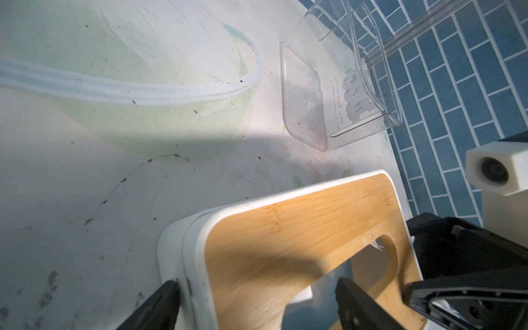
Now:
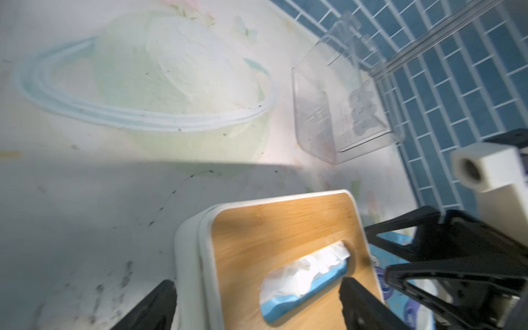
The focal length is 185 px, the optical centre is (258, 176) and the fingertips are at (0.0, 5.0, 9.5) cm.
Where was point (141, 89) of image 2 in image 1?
[75, 44]
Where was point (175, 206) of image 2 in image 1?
[124, 199]
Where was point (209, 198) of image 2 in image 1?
[173, 189]
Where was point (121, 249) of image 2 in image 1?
[41, 256]
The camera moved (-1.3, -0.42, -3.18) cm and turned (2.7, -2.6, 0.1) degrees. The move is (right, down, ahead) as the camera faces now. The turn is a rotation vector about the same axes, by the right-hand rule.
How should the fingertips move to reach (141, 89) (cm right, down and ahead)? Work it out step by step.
In image 1: (75, 44)
Lens distortion: small
With the camera's turn undone = (75, 44) rotated by (-2.7, 2.6, -0.1) degrees = (96, 62)
Shift in x = 96 − 141 = -45 px
Pixels from centre = 96 − 258 = -162 px
Depth = (focal length × move right − pixels from centre × move ahead) ÷ shift = (185 × (-1.3) − (-162) × (-3.18)) ÷ (-45) = (-240.5 − 515.16) ÷ (-45) = -755.66 ÷ (-45) = 16.8 cm
Right of the camera ≈ -10.6 cm
Down from the camera ≈ -7.4 cm
Offset = (right, down, depth) − fingertips = (-10.6, -7.4, 16.8) − (0.0, 5.0, 9.5) = (-10.6, -12.4, 7.3) cm
Between the fingers? no
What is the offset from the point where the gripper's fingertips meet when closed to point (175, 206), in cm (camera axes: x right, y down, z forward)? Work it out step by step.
In image 1: (124, 199)
Lens distortion: small
With the camera's turn undone = (124, 199) rotated by (-2.7, 2.6, -0.1) degrees = (136, 207)
Shift in x = 136 − 175 = -39 px
Pixels from centre = 136 − 258 = -122 px
Depth = (focal length × move right − pixels from centre × move ahead) ÷ shift = (185 × (-1.3) − (-122) × (-3.18)) ÷ (-39) = (-240.5 − 387.96) ÷ (-39) = -628.46 ÷ (-39) = 16.1 cm
Right of the camera = (x − centre x) × depth ÷ focal length = (175 − 258) × 16.1 ÷ 185 = -7.2 cm
Down from the camera = (y − centre y) × depth ÷ focal length = (206 − 176) × 16.1 ÷ 185 = 2.6 cm
Offset = (right, down, depth) − fingertips = (-7.2, 2.6, 16.1) − (0.0, 5.0, 9.5) = (-7.2, -2.4, 6.6) cm
Between the fingers? no
